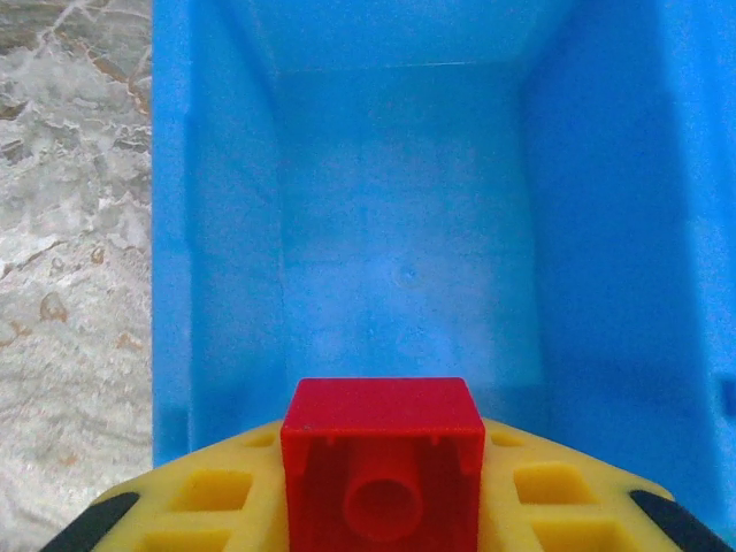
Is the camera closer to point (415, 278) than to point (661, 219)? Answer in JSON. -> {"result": false}
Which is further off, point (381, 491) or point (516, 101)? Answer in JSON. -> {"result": "point (516, 101)"}
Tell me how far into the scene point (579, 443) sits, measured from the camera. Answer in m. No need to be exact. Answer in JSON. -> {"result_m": 0.19}
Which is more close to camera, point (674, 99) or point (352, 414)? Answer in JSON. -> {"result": "point (352, 414)"}
